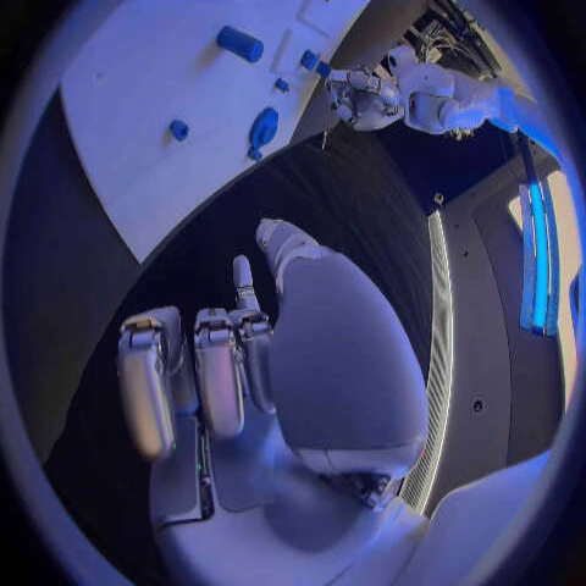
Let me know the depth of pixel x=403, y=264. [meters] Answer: Around 1.218 meters.
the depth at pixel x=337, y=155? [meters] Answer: Somewhere near 1.138 meters.
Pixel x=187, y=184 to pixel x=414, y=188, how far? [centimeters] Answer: That's roughly 295.2 centimeters.
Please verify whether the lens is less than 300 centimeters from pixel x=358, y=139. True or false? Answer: True
